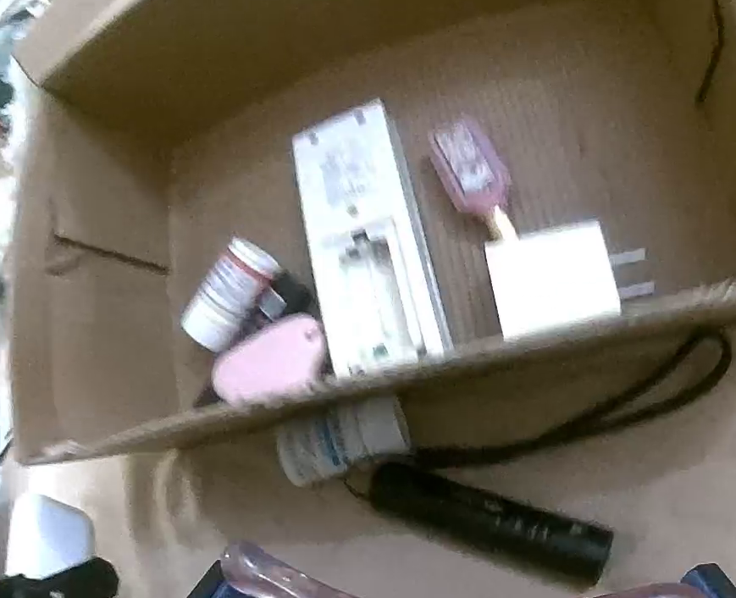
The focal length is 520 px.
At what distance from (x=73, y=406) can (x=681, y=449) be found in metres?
0.232

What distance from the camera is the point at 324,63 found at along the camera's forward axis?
0.262 metres

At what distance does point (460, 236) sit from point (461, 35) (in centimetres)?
11.3

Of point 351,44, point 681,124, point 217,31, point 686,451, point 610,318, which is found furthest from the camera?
point 351,44

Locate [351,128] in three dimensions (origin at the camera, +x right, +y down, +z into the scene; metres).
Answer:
(-0.010, -0.078, 0.229)

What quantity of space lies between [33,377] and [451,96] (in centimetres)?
21.5

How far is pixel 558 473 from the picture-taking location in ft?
0.532

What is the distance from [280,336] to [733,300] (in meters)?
0.172

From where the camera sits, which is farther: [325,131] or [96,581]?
[325,131]

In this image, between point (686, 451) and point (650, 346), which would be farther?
point (650, 346)

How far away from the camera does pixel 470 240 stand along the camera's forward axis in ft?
0.699

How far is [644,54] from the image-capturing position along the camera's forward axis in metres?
0.203

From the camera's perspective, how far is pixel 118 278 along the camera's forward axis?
0.235m

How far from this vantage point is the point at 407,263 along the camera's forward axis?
8.05 inches

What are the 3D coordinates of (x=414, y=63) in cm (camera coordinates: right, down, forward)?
(1.8, -12.1, 24.6)

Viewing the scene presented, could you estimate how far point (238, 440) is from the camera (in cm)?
23.0

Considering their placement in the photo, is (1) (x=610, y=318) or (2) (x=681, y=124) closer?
(1) (x=610, y=318)

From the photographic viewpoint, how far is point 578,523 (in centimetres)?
14.5

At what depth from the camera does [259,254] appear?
0.764ft

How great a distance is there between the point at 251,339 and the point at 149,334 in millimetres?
60

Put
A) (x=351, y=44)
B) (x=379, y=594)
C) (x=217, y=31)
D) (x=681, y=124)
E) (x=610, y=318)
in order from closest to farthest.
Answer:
(x=610, y=318) → (x=379, y=594) → (x=681, y=124) → (x=217, y=31) → (x=351, y=44)

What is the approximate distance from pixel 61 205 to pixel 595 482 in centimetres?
25.1

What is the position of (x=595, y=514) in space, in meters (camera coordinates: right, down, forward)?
(0.075, 0.070, 0.149)
